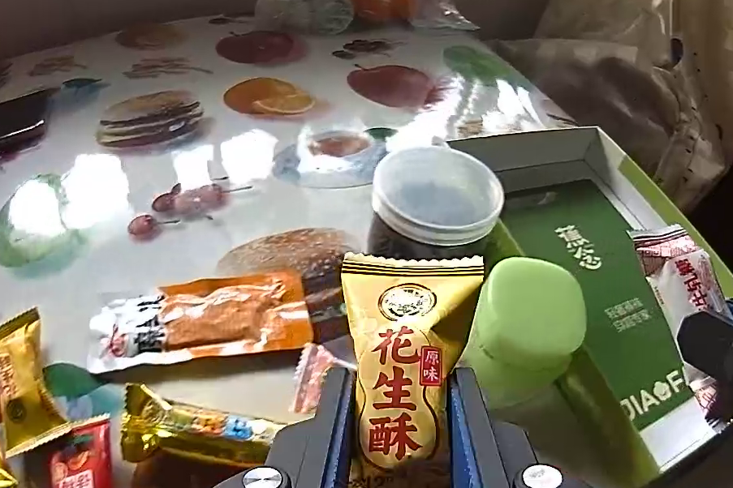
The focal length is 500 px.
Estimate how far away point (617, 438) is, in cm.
21.6
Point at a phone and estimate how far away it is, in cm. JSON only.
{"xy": [8, 124], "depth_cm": 32.8}
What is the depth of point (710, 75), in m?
0.574
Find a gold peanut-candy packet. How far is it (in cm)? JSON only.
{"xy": [157, 424], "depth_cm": 19.0}
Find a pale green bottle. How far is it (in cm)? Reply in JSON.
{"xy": [531, 318], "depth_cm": 20.7}
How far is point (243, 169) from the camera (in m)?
0.337
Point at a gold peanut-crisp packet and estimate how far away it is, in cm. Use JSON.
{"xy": [409, 311], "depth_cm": 12.2}
